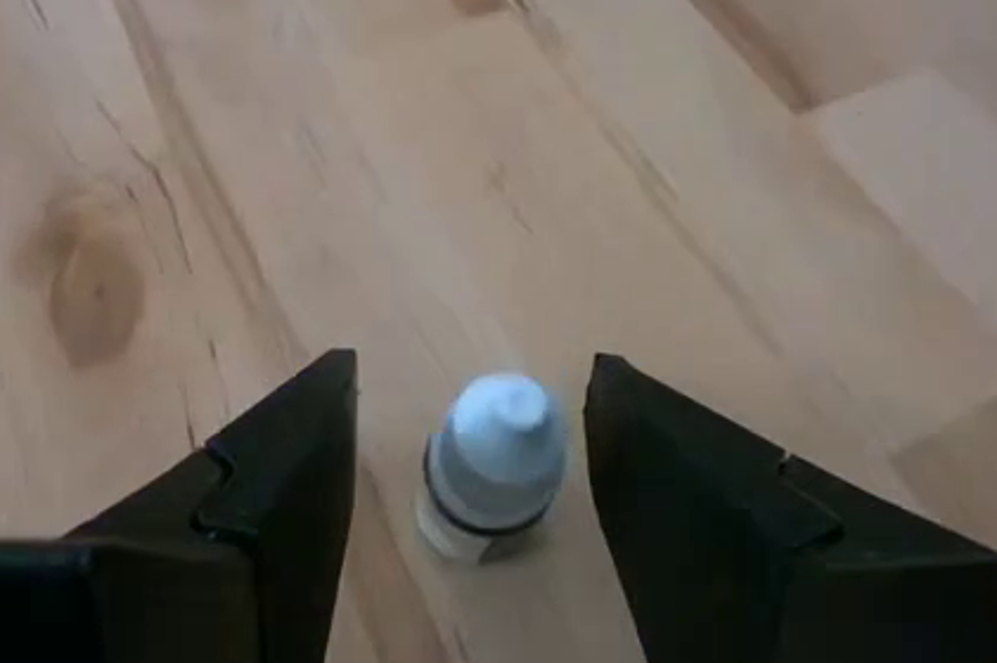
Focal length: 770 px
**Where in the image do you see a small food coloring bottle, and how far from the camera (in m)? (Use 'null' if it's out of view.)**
(491, 472), 0.09 meters

